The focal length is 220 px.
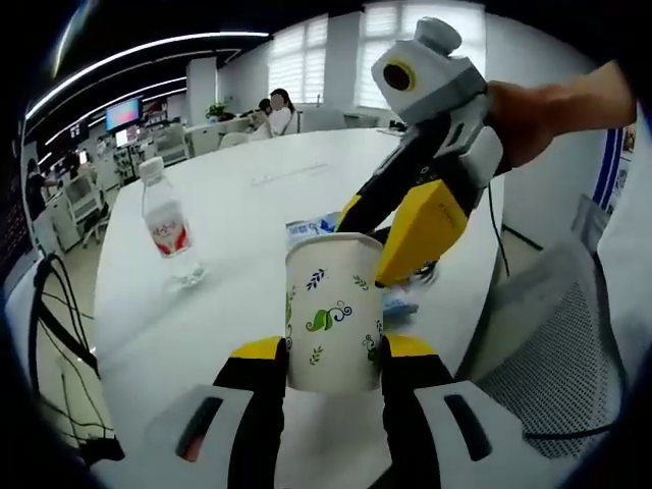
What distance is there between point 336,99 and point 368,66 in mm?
774

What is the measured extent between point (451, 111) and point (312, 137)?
3.720ft

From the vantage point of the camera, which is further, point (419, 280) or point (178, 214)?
point (419, 280)

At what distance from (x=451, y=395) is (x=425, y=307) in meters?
0.218

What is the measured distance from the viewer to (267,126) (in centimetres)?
208.7

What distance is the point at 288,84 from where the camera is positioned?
132.09 inches

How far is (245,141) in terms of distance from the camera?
6.741ft

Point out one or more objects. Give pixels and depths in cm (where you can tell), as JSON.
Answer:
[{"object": "white table", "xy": [245, 254], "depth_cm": 31.9}, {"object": "blue snack packet", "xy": [311, 226]}, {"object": "clear water bottle", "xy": [166, 225]}, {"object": "white paper cup", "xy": [334, 311], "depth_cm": 10.0}, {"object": "mesh chair", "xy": [551, 357]}]

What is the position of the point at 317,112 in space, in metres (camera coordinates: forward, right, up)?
(2.209, -0.182, 1.538)

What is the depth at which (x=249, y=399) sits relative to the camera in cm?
5.4

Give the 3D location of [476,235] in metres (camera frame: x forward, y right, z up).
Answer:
(0.394, 0.311, 0.016)

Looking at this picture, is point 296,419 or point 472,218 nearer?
point 296,419

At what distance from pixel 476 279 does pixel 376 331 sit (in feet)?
0.929

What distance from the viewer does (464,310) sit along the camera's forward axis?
24.6 cm

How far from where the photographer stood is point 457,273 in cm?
30.3

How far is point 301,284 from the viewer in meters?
0.113

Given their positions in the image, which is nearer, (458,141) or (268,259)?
(458,141)

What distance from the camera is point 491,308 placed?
0.831ft
